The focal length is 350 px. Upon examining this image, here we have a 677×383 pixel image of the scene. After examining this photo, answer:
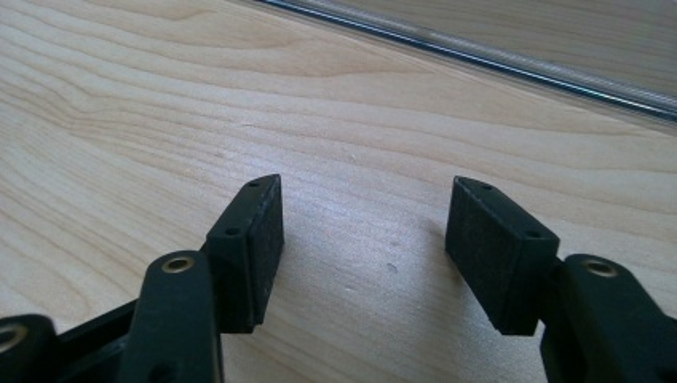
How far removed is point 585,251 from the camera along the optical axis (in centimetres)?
10.7

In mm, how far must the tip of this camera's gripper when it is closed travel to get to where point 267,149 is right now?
42

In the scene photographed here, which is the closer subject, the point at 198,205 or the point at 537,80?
the point at 198,205

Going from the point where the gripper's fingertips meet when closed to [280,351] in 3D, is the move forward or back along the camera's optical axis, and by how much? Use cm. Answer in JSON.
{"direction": "back", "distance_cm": 2.0}

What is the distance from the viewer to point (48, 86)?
0.140m

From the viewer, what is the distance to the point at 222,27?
0.159 m

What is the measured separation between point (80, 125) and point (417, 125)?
0.127m

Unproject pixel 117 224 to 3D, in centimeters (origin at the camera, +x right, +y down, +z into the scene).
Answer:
(-7.0, 1.1, 11.0)

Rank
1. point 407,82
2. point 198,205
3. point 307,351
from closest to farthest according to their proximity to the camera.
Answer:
point 307,351, point 198,205, point 407,82

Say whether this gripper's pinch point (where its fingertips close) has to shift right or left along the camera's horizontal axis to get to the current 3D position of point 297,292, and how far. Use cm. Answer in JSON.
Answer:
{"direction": "left", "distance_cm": 2.0}

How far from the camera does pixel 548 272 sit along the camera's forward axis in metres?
0.067

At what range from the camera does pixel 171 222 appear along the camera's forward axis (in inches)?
4.33

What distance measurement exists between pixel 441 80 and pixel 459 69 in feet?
0.035

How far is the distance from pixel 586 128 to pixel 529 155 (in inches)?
1.13

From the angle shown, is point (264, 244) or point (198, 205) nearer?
point (264, 244)

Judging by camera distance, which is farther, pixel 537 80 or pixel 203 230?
pixel 537 80

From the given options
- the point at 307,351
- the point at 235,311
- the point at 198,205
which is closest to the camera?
the point at 235,311

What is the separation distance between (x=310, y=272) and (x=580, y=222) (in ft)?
0.288

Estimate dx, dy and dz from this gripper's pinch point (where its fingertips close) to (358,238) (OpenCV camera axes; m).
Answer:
(-0.002, 0.008, -0.004)

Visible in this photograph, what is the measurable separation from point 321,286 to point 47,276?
0.081 meters

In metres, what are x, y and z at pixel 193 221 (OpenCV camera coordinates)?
(-0.046, 0.010, 0.111)

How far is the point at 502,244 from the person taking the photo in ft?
0.230

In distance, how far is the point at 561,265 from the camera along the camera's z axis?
0.063 m

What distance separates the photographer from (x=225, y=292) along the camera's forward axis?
68 millimetres

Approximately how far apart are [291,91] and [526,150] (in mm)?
91

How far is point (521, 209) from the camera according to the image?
0.074m

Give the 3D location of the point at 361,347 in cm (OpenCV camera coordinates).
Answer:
(0.6, 4.2, 9.3)
